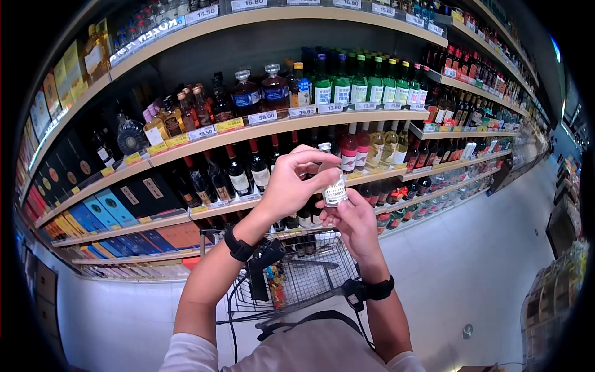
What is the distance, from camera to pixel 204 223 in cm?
97.6

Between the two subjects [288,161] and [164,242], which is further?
[164,242]

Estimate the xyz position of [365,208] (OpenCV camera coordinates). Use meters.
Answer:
(0.104, 0.023, 0.321)

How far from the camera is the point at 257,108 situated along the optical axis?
59.1cm

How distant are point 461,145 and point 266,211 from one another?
149.0 cm

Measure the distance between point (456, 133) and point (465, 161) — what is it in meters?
0.57

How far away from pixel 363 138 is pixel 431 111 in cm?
41.5

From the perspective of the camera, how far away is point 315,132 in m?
0.74

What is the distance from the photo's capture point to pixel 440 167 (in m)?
1.14

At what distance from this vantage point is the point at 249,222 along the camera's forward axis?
0.916 ft

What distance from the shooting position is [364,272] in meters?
0.33

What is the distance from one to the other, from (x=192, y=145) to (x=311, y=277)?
1016 millimetres

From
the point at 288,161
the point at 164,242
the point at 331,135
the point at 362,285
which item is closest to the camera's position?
the point at 288,161

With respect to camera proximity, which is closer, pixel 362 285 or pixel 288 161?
pixel 288 161

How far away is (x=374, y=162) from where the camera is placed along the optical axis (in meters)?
0.96

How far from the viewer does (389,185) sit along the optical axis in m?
1.19

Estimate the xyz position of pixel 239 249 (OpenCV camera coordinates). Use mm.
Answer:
(-103, 85, 278)

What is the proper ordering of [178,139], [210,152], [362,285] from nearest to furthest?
[362,285] < [178,139] < [210,152]

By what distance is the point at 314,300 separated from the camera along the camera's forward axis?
3.425ft

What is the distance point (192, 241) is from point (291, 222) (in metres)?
0.68

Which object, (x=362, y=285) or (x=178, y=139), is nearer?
(x=362, y=285)

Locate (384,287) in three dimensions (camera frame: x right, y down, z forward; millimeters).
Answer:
(147, 173, 306)

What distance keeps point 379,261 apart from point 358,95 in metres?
0.57
